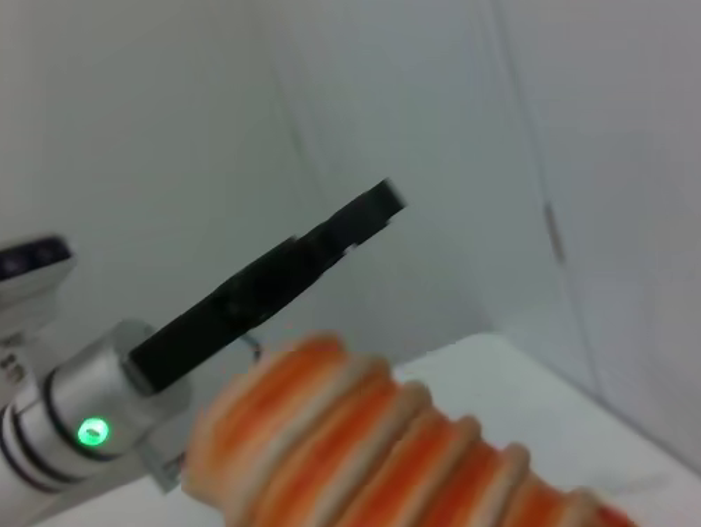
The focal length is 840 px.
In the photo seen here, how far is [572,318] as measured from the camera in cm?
58.3

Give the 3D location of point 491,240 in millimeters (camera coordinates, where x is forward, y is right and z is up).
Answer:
(656, 110, 18)

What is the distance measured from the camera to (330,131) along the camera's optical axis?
957 mm

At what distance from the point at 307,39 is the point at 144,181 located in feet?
0.810

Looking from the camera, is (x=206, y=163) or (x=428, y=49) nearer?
(x=428, y=49)

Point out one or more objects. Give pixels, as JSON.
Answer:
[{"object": "striped long bread", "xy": [388, 477]}]

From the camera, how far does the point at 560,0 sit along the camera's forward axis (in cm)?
42.8

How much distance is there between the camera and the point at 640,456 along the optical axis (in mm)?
542

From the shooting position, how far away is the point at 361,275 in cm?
104.1

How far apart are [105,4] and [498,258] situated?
503mm

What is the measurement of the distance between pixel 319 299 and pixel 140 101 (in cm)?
31.0

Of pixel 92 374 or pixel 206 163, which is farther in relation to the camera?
pixel 206 163

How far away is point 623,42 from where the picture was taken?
394mm

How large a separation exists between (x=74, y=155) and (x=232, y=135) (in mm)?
171

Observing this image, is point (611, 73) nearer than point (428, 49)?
Yes

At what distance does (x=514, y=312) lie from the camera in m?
0.684

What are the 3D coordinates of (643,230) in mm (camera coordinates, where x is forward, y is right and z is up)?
(449, 156, 18)

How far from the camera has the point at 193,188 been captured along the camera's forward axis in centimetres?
97.2
